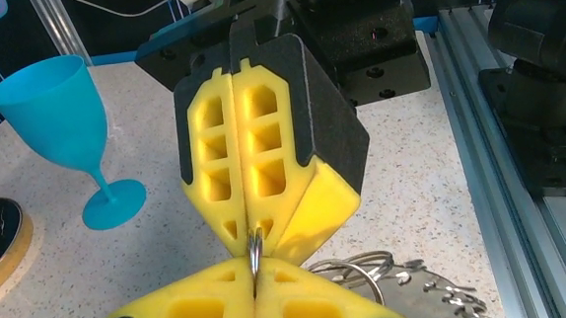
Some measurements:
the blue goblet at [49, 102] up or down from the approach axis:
down
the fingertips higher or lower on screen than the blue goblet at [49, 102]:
lower
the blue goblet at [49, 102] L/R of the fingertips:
left
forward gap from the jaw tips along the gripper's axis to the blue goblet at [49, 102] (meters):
0.218
